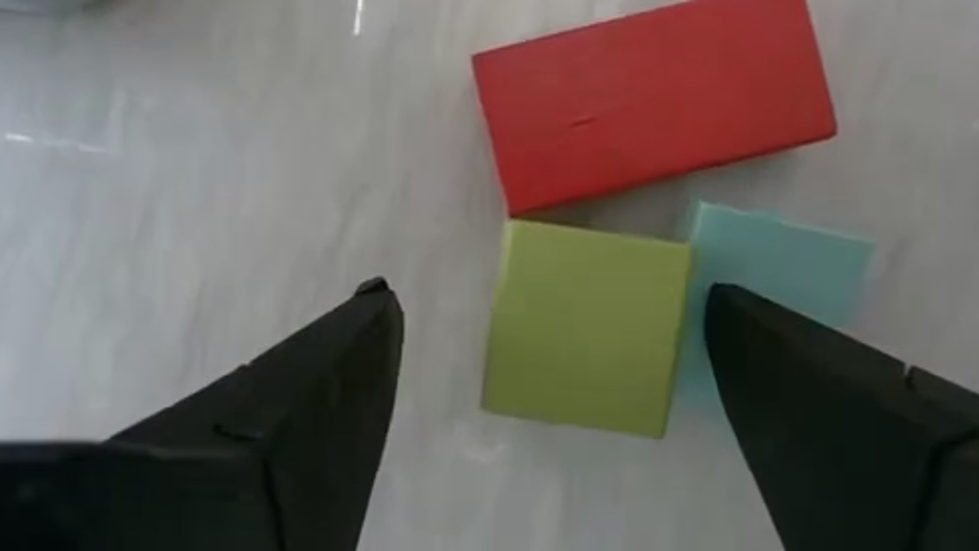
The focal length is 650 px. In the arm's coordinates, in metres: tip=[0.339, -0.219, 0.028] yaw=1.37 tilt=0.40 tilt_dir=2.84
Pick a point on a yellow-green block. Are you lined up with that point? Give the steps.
Yellow-green block: at (584, 324)
Where the gripper would land: (559, 310)
Offset right in the picture ≈ 0.002 m
Offset up in the picture ≈ -0.002 m
Picture right, in the arm's axes = (cos(yaw), sin(yaw)) = (cos(1.37), sin(1.37)) = (0.199, 0.980)
Picture up, in the arm's axes = (-sin(yaw), cos(yaw)) = (-0.980, 0.199)
Move = offset right × picture right + offset up × picture up = 0.002 × (0.199, 0.980) + (-0.002) × (-0.980, 0.199) = (0.002, 0.002) m
New position = tip + move = (0.339, -0.219) + (0.002, 0.002) = (0.341, -0.217) m
Distance to move = √(0.002² + 0.002²) = 0.003 m
Lined up (within 0.02 m)? 0.003 < 0.02, so yes
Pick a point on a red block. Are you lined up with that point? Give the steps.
Red block: at (656, 86)
Where the gripper would land: (559, 310)
Offset right in the picture ≈ 0.018 m
Offset up in the picture ≈ 0.038 m
Picture right, in the arm's axes = (cos(yaw), sin(yaw)) = (cos(1.37), sin(1.37)) = (0.199, 0.980)
Picture up, in the arm's axes = (-sin(yaw), cos(yaw)) = (-0.980, 0.199)
Move = offset right × picture right + offset up × picture up = 0.018 × (0.199, 0.980) + 0.038 × (-0.980, 0.199) = (-0.034, 0.025) m
New position = tip + move = (0.339, -0.219) + (-0.034, 0.025) = (0.305, -0.194) m
Distance to move = √((-0.034)² + 0.025²) = 0.042 m
Lined up (within 0.02 m)? 0.042 ≥ 0.02, so no
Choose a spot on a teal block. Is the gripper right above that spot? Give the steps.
Teal block: at (778, 264)
Where the gripper would land: (559, 310)
Offset right in the picture ≈ 0.038 m
Offset up in the picture ≈ 0.007 m
Picture right, in the arm's axes = (cos(yaw), sin(yaw)) = (cos(1.37), sin(1.37)) = (0.199, 0.980)
Picture up, in the arm's axes = (-sin(yaw), cos(yaw)) = (-0.980, 0.199)
Move = offset right × picture right + offset up × picture up = 0.038 × (0.199, 0.980) + 0.007 × (-0.980, 0.199) = (0.001, 0.039) m
New position = tip + move = (0.339, -0.219) + (0.001, 0.039) = (0.340, -0.180) m
Distance to move = √(0.001² + 0.039²) = 0.039 m
Lined up (within 0.02 m)? 0.039 ≥ 0.02, so no
